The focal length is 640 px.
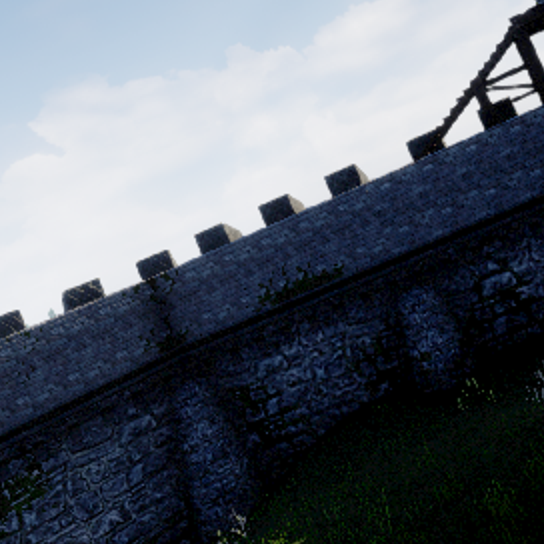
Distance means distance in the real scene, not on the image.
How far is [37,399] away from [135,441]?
3.39 meters

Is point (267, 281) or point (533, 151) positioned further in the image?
point (267, 281)

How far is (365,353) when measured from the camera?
2195 cm

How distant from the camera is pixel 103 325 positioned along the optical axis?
2290cm

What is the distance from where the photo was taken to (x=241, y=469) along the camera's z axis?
22.9 meters

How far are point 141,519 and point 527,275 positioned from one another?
1438 centimetres

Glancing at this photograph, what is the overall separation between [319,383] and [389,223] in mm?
5966

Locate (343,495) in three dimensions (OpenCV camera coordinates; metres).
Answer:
(1.85, 5.17, 16.74)

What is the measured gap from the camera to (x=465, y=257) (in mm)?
20282

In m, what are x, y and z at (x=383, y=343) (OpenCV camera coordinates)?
(3.74, 2.22, 21.68)

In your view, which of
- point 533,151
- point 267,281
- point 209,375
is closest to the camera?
point 533,151

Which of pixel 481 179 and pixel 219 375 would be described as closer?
pixel 481 179

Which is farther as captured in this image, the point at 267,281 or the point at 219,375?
the point at 219,375

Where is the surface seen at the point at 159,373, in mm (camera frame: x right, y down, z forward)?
(-3565, 3102, 23618)

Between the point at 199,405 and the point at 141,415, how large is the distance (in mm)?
1886

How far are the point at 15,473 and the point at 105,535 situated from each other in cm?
332

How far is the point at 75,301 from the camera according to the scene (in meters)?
26.9

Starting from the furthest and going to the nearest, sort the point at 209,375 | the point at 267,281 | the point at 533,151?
1. the point at 209,375
2. the point at 267,281
3. the point at 533,151

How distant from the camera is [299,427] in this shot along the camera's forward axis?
912 inches

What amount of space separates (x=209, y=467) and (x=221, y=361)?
3.25m

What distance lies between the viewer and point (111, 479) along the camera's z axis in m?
23.0

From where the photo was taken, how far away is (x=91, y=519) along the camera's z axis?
22.7m

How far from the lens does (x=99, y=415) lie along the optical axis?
23.1 metres
